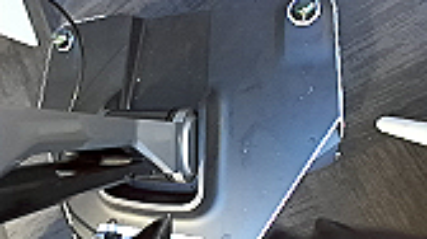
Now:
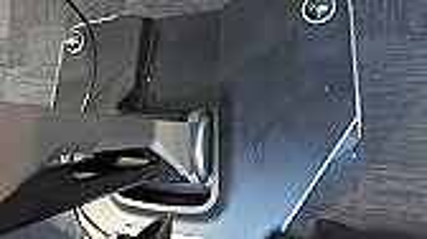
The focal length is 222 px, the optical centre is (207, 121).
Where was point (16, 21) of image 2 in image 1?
out of view
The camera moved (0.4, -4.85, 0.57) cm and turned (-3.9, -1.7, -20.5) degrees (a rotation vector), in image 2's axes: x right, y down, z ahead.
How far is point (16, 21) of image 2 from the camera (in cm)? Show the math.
Match in image 1: out of view, so can't triangulate
Estimated depth ≈ 99.9 cm
